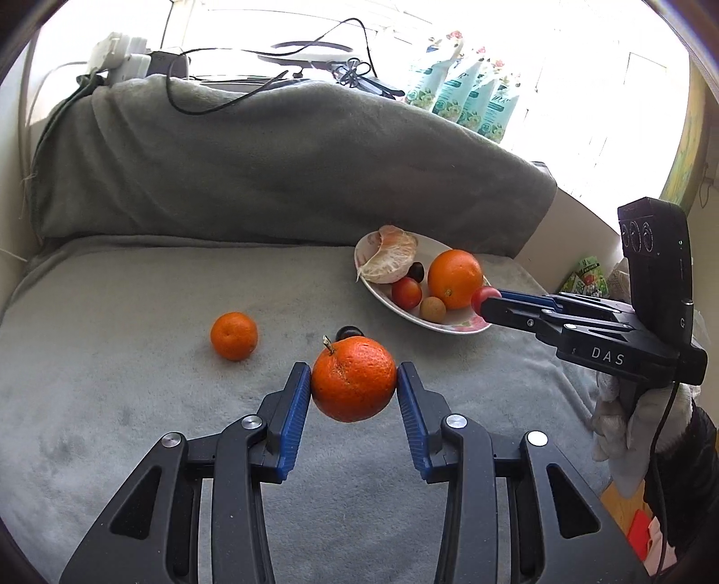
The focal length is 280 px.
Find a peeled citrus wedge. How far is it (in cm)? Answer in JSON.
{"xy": [390, 264], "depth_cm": 26.5}
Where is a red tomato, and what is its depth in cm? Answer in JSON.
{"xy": [485, 293], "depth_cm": 18.4}
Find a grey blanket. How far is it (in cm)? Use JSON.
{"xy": [313, 161], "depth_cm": 24.9}
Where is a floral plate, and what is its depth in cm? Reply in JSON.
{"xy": [463, 321], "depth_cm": 27.6}
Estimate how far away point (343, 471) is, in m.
0.154
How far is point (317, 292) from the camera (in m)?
0.277
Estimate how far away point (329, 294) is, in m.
0.281
